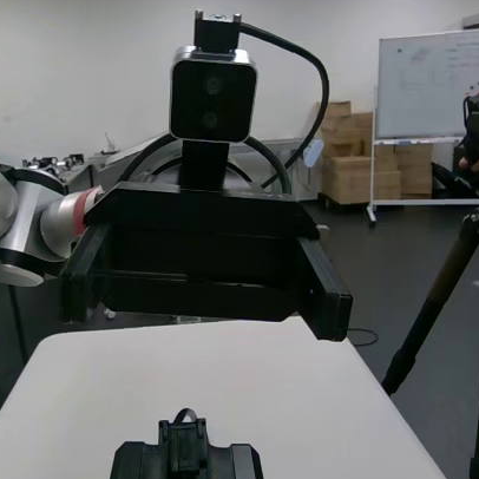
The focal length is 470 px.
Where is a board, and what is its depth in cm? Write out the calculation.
Location: (426, 85)
Edge pixels: (429, 35), (429, 136)
Apparent span = 136 - 35 = 101 px
Physical span ≈ 88.8 cm
Depth = focal length · physical span / apparent span = 470 · 88.8 / 101 = 413.2 cm
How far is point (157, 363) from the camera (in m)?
0.98
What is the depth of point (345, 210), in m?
5.03
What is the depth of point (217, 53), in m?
0.23
